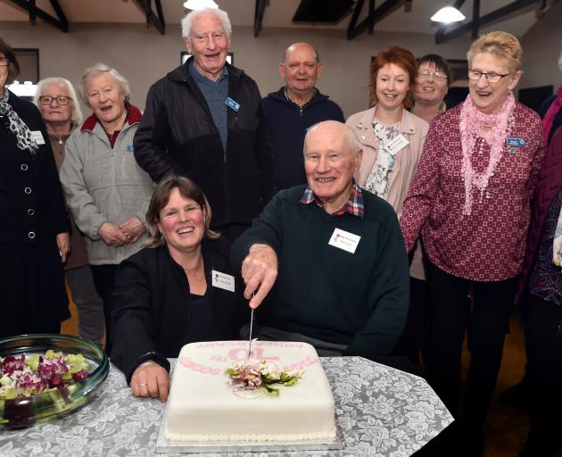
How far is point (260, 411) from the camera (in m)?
1.01
